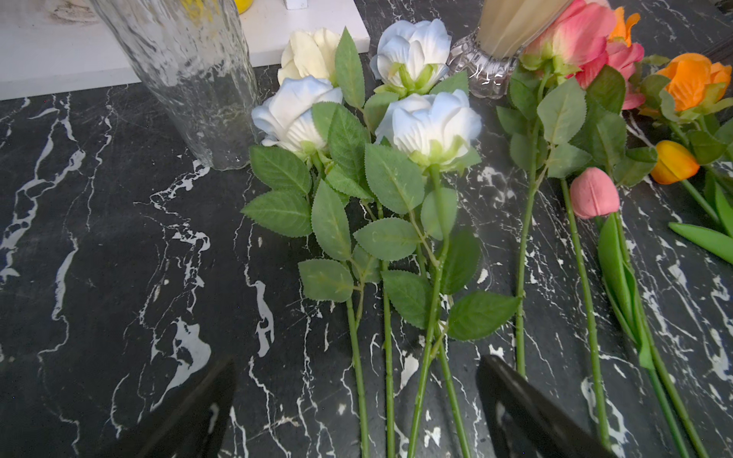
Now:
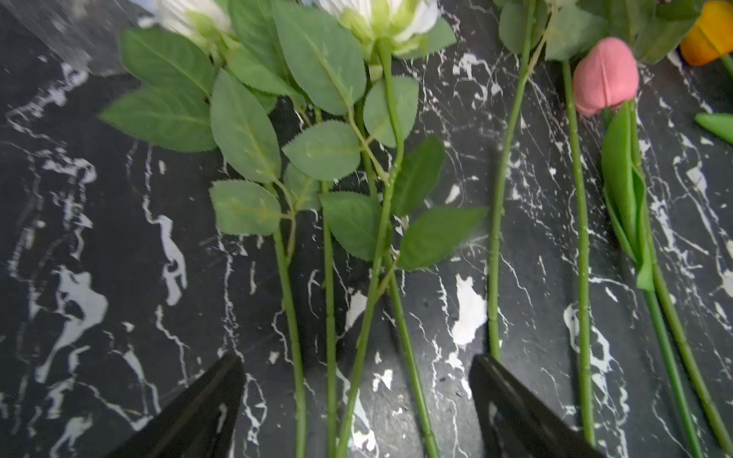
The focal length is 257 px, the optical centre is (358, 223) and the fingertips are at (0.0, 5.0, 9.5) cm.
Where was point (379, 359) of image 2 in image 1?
[429, 416]
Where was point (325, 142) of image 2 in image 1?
[387, 232]
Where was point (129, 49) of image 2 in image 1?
[257, 162]
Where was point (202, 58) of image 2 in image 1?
[303, 167]
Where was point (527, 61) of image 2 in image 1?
[535, 178]
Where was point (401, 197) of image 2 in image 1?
[446, 278]
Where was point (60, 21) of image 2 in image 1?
[207, 135]
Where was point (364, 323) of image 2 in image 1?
[419, 385]
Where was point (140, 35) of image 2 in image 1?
[263, 151]
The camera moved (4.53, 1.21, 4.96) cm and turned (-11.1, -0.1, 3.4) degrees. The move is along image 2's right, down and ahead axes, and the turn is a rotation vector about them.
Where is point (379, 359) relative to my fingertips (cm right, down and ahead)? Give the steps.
Same point in image 1: (429, 416)
Lens distortion: small
Without the rotation = (429, 416) rotated by (11.1, 0.1, -3.4) degrees = (430, 344)
Disparity in x = 430 - 379 = 51 px
Pixels from centre = 430 - 358 = 72 px
Depth = (focal length × move right - pixels from centre × move ahead) / disparity = (257 × 4.53 - 72 × 4.96) / 51 = (1164.21 - 357.12) / 51 = 807.09 / 51 = 15.8 cm
Right of the camera ≈ 1.3 cm
Down from the camera ≈ 7.8 cm
From the fingertips = (right, down, depth) - fingertips = (1.3, 7.8, 15.8) - (0.0, 5.0, 9.5) = (1.3, 2.8, 6.3) cm
If I closed now, would that point be between the fingertips? no
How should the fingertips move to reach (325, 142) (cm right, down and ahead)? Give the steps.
Same point in image 1: (387, 232)
Lens distortion: small
Without the rotation = (387, 232) rotated by (11.1, 0.1, -3.4) degrees = (387, 180)
Disparity in x = 387 - 325 = 62 px
Pixels from centre = 387 - 358 = 29 px
Depth = (focal length × move right - pixels from centre × move ahead) / disparity = (257 × 4.53 - 29 × 4.96) / 62 = (1164.21 - 143.84) / 62 = 1020.37 / 62 = 16.5 cm
Right of the camera ≈ -2.2 cm
Down from the camera ≈ -4.9 cm
From the fingertips = (right, down, depth) - fingertips = (-2.2, -4.9, 16.5) - (0.0, 5.0, 9.5) = (-2.2, -9.9, 7.0) cm
If I closed now, would that point be between the fingertips? no
